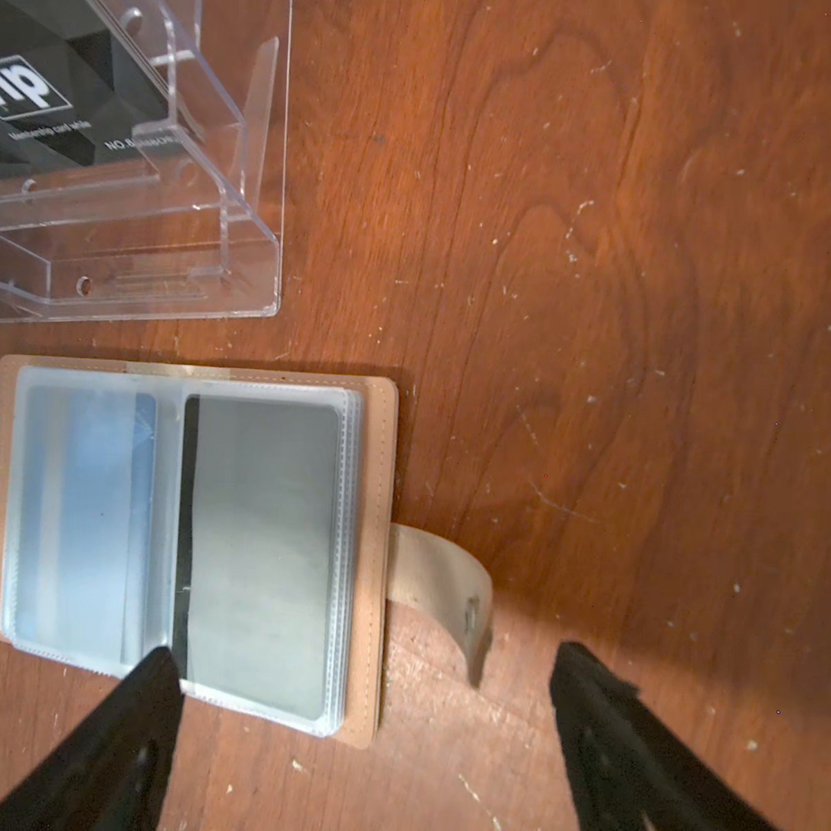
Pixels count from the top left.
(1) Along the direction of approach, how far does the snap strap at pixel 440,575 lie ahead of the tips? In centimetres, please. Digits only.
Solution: 4.0
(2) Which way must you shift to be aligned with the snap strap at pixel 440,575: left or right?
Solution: right
